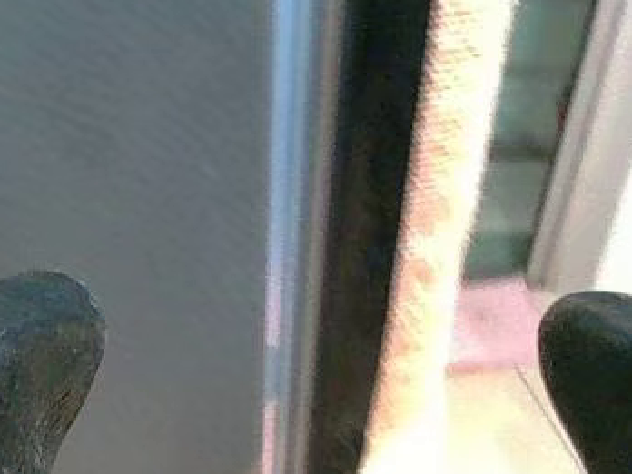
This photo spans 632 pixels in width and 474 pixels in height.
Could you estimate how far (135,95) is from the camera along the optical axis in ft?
0.420

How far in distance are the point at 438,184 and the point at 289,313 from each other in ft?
0.137

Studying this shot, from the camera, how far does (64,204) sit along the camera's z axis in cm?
13.7

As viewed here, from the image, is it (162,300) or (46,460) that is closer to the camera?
(46,460)

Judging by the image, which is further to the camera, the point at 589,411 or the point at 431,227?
the point at 431,227

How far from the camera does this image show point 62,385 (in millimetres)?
86

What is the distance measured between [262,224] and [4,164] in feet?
0.164

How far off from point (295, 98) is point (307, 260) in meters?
0.036

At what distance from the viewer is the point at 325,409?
0.580ft

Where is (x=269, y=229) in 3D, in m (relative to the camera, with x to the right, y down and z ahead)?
(-0.009, -0.001, 0.148)

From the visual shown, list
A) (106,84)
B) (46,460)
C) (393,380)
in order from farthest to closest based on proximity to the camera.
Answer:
(393,380) → (106,84) → (46,460)

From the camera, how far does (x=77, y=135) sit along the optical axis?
0.130 meters

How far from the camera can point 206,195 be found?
142mm

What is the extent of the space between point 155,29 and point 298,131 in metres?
0.032

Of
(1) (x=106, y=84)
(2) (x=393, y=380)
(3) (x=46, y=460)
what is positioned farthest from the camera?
(2) (x=393, y=380)

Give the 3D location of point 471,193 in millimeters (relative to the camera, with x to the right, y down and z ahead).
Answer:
(32, -9, 159)

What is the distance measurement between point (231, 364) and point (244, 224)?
37mm

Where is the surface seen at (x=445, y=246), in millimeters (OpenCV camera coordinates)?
(27, 2, 161)

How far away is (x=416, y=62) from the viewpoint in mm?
136

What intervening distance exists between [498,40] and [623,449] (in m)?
0.084

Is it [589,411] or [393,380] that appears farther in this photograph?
[393,380]

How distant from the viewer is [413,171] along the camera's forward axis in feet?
0.486

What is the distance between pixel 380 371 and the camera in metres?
0.174
